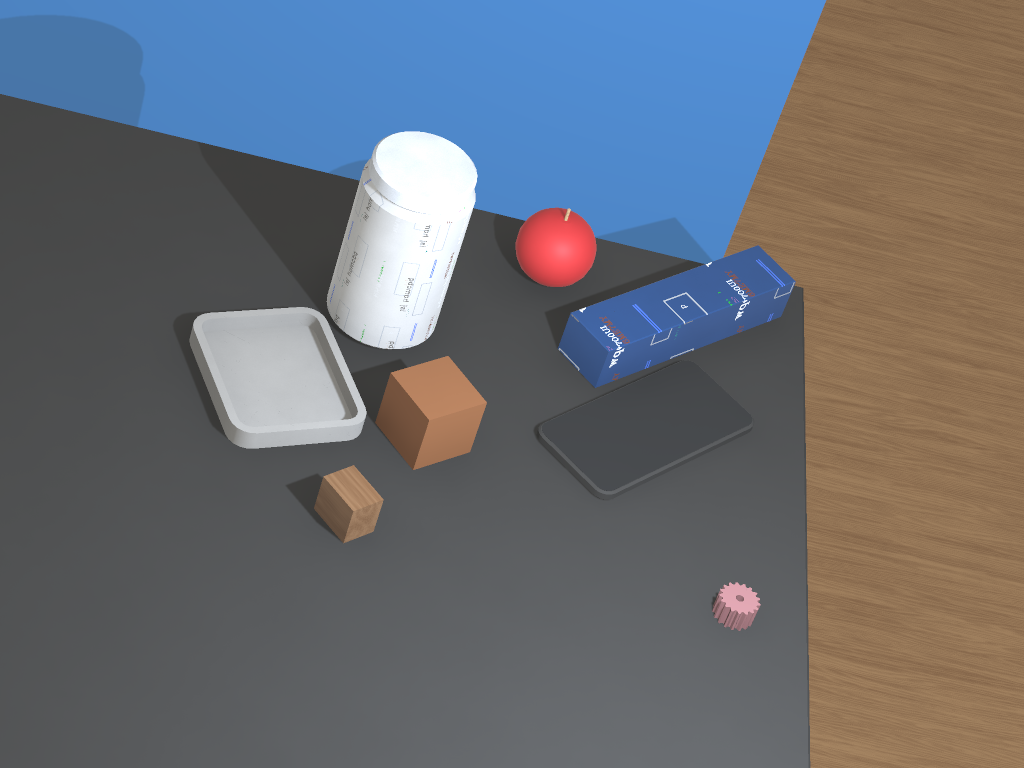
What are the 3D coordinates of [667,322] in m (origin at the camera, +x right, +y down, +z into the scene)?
(0.113, -0.045, 2.136)

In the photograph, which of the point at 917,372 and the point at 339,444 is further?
the point at 917,372

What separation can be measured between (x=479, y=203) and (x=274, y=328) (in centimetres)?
61.8

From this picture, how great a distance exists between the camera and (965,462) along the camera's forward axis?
11.793 feet

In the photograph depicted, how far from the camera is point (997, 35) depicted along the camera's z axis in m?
4.306

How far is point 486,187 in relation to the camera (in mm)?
2654

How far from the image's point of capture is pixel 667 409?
6.932ft

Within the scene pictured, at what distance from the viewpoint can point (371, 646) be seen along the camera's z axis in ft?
6.193

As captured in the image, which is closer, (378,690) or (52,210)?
(378,690)

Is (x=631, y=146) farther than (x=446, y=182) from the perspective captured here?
Yes

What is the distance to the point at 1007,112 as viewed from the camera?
4168 mm

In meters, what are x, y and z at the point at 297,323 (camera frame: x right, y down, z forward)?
(-0.152, -0.043, 2.085)

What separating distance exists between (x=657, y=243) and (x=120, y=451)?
846 millimetres

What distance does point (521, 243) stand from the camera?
216.7cm

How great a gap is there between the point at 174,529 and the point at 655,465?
35.6 cm

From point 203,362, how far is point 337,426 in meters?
0.105

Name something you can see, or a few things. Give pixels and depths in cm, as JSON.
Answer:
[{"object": "tray", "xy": [277, 377], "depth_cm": 204.2}, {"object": "jar", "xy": [402, 240], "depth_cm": 201.9}]

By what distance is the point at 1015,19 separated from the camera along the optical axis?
14.272 ft
